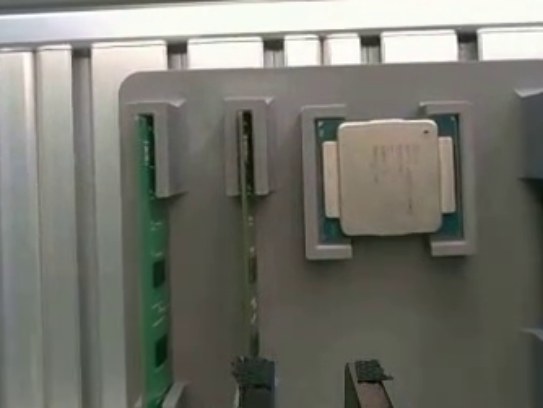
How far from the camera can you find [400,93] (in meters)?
0.253

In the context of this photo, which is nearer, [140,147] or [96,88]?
[140,147]

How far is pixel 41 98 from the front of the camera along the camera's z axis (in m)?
0.263

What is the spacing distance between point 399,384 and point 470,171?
8.9 centimetres

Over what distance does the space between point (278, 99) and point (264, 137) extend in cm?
2.8

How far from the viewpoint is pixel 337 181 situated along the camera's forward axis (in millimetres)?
242

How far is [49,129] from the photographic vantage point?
26.3 centimetres

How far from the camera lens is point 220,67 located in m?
0.258

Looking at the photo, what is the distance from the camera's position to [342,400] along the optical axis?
0.260m

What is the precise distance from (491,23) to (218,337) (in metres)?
0.169

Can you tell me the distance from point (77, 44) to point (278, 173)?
10.0 cm

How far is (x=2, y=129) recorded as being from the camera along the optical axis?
0.264m

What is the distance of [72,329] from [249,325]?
7.4cm

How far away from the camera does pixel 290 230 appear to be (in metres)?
0.255

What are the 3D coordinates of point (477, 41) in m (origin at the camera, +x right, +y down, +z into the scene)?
(0.086, -0.068, 0.260)

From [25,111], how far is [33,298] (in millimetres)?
77

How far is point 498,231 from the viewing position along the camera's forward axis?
25.5 centimetres

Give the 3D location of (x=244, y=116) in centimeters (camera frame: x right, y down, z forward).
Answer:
(-1.0, -3.2, 23.2)

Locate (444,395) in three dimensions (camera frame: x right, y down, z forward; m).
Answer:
(0.068, 0.075, 0.260)

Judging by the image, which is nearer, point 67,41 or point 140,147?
point 140,147
